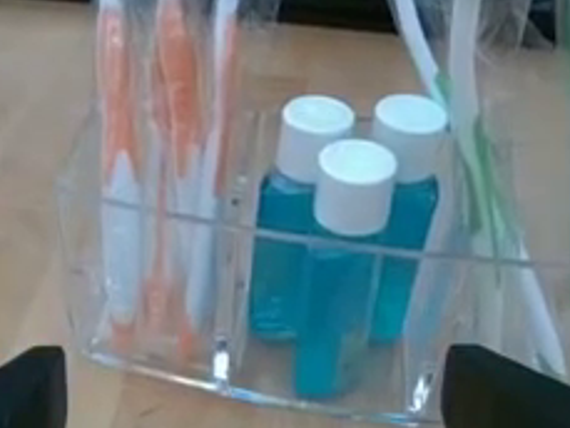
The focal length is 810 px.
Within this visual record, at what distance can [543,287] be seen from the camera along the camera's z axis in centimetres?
24.7

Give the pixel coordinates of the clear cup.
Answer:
[357,314]

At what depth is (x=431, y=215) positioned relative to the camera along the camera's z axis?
10.36 inches

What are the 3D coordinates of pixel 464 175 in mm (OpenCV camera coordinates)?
(49, -11, 232)

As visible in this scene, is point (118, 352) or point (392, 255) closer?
point (392, 255)

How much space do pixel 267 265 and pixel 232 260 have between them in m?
0.012

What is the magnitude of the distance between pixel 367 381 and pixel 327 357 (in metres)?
0.026

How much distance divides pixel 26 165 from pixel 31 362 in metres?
0.302

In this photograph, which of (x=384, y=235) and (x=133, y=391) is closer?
(x=384, y=235)

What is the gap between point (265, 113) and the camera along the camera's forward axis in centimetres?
43.6

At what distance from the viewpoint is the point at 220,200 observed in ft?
0.872

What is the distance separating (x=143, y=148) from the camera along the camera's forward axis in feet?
0.895

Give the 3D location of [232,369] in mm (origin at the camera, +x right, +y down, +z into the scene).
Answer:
(-19, 55, 285)

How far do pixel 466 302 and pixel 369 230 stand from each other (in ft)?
0.132

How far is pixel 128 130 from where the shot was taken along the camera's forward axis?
0.895 ft

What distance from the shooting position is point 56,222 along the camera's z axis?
0.348 m

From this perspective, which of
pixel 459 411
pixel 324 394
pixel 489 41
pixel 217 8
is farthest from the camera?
pixel 324 394

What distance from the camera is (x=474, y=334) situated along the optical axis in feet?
0.868
